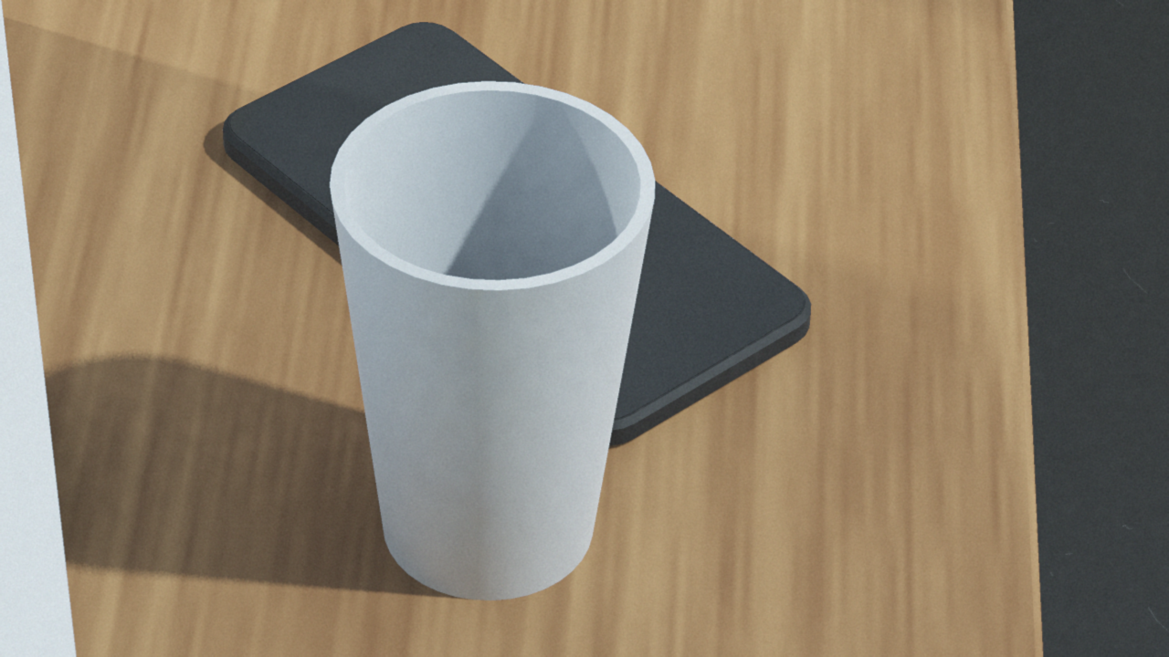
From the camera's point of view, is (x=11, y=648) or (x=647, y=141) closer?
(x=11, y=648)

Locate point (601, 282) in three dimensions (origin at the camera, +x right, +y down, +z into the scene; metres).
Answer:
(0.004, -0.010, 0.803)

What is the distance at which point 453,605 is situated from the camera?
34.11 inches

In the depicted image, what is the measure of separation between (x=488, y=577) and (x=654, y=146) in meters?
0.168

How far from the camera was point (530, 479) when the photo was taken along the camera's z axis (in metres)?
0.839

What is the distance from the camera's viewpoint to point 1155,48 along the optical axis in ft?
7.135

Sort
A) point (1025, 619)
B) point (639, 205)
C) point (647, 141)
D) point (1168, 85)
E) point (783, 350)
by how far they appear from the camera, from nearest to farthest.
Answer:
point (639, 205)
point (1025, 619)
point (783, 350)
point (647, 141)
point (1168, 85)

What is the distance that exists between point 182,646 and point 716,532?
126mm

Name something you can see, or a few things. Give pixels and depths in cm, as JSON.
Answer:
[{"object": "cup", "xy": [490, 356], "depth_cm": 80.7}]

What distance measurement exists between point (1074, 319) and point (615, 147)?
1196 mm

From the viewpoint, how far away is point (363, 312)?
81.8 cm

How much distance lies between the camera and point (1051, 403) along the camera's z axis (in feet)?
6.411

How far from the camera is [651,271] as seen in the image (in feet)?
3.085

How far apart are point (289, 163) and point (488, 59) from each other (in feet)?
0.216

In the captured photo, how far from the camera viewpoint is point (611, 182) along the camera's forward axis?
837 mm

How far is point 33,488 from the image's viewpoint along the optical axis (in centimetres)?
64.9

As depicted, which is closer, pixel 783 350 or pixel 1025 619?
pixel 1025 619

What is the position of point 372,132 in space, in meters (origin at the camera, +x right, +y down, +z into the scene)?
(-0.046, -0.042, 0.830)
